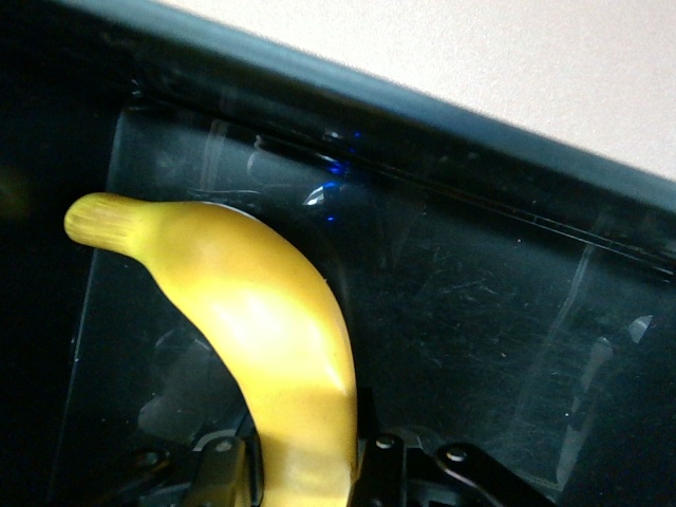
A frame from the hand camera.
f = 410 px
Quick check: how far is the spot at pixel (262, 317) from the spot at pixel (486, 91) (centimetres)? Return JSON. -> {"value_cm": 11.1}
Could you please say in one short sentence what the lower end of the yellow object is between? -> Its lower end is between the black gripper's jaws.
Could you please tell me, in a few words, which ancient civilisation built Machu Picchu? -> The Inca
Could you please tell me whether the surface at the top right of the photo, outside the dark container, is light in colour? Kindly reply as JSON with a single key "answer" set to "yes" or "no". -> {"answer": "yes"}
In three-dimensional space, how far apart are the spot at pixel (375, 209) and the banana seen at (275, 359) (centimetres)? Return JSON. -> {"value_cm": 6.9}
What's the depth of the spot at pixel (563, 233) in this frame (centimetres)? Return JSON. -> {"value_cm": 15.5}
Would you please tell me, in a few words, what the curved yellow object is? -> A banana, possibly a toy
